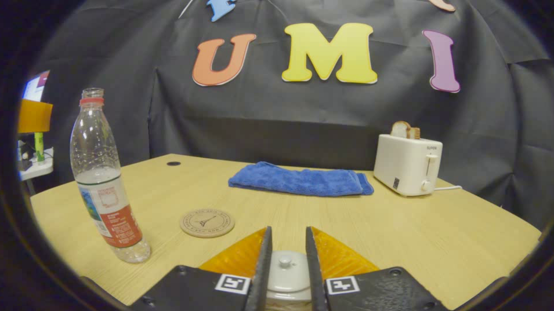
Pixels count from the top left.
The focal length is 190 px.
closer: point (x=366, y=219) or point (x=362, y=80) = point (x=366, y=219)
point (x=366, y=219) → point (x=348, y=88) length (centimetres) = 52.7
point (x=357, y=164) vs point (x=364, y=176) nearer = point (x=364, y=176)
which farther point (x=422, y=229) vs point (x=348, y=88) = point (x=348, y=88)
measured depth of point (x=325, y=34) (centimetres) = 60.9
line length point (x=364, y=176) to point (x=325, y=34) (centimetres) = 63.5
